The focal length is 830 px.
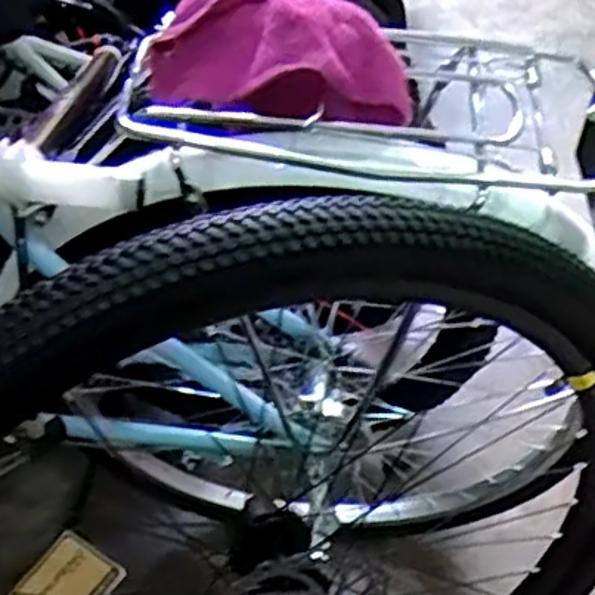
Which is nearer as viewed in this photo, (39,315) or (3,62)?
(39,315)

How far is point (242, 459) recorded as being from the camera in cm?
80.4

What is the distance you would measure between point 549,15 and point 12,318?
88.25 inches

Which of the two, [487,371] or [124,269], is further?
[487,371]

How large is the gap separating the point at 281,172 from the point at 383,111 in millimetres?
83

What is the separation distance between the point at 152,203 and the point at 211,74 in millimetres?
102

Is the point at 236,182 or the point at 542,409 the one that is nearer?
the point at 236,182

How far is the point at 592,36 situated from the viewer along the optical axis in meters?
2.23

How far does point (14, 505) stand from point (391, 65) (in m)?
0.76

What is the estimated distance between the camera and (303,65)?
21.96 inches

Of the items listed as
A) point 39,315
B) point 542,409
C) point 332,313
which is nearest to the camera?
point 39,315

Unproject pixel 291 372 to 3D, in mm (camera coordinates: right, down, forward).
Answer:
(-6, 77, 847)

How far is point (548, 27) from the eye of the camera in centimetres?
229.7

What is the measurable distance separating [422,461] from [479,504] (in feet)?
0.28

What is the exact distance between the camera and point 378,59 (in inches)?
22.53

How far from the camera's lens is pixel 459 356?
95.9 centimetres

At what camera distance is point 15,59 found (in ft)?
3.41

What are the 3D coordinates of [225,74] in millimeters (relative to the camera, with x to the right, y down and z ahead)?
(-50, -155, 586)

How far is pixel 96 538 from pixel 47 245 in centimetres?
52.5

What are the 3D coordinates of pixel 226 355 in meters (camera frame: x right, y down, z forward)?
(-0.076, 0.062, 0.888)

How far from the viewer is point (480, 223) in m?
0.50

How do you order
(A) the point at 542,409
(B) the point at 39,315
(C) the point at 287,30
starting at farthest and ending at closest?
1. (A) the point at 542,409
2. (C) the point at 287,30
3. (B) the point at 39,315

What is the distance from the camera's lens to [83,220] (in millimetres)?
646
